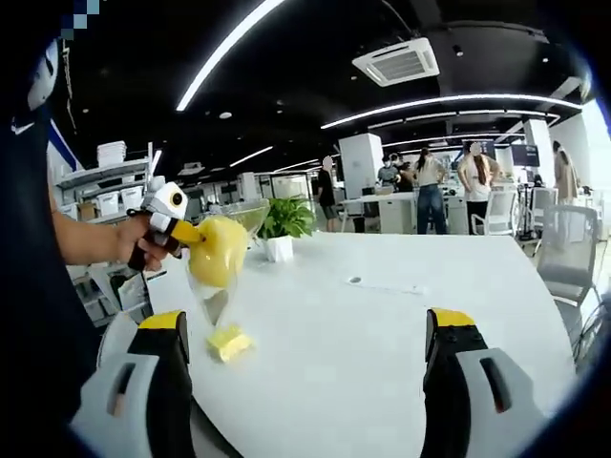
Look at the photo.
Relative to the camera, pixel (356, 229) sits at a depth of 429.8 cm.
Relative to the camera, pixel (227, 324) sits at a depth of 49.0 cm.
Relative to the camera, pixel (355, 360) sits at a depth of 32.3 cm.
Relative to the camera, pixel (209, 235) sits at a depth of 21.2 cm.
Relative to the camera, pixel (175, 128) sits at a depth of 292.3 cm.
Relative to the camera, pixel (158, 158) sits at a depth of 377.5 cm.
